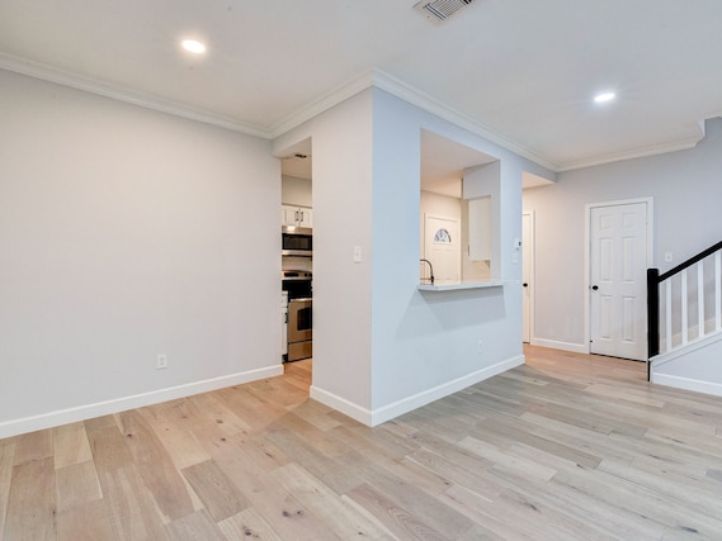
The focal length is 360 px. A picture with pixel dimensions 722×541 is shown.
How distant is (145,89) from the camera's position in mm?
2881

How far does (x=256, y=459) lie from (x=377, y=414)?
0.92 m

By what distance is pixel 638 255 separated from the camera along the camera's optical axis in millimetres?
4616

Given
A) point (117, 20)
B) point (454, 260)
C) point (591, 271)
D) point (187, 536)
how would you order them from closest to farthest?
point (187, 536), point (117, 20), point (591, 271), point (454, 260)

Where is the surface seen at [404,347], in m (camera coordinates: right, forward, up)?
(0.35, 2.96, -0.63)

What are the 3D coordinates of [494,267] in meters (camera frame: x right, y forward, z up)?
(1.49, 4.09, 0.03)

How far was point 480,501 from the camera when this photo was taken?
186 centimetres

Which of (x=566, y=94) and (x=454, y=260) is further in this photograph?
(x=454, y=260)

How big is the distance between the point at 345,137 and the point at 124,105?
6.01 feet

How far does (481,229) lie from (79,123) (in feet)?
12.9

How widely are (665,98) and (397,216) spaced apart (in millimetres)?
2538

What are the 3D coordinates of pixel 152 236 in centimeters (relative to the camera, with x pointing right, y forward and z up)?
(-179, 308, 29)

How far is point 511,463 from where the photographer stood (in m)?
2.22

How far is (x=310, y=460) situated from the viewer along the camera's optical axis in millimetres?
2227

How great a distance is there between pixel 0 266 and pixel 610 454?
4241mm

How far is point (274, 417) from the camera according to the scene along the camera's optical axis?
112 inches

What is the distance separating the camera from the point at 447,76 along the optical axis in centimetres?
275

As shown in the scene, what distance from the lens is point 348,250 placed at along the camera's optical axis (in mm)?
2932

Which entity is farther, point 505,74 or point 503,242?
point 503,242

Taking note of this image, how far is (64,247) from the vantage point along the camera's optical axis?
2.68 m

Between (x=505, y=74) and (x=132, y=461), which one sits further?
(x=505, y=74)

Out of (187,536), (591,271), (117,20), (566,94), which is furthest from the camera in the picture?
(591,271)

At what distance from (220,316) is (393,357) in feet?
5.75
